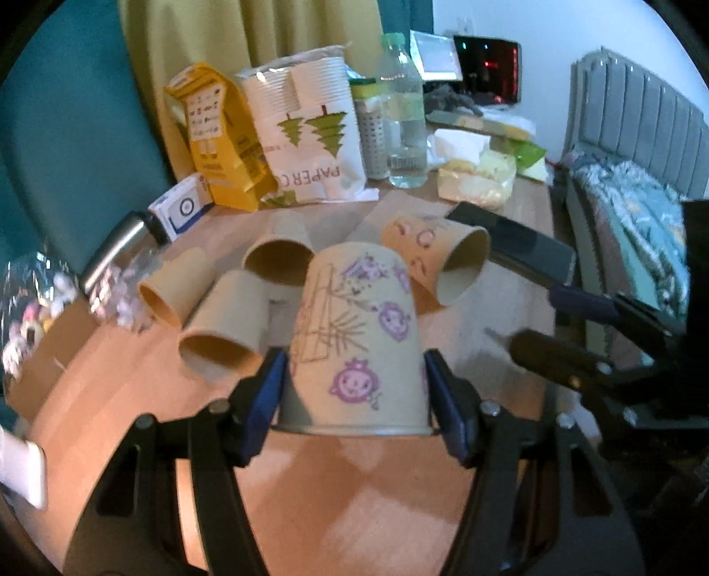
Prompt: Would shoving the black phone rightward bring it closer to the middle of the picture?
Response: No.

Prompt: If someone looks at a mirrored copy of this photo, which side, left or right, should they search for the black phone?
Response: Left.

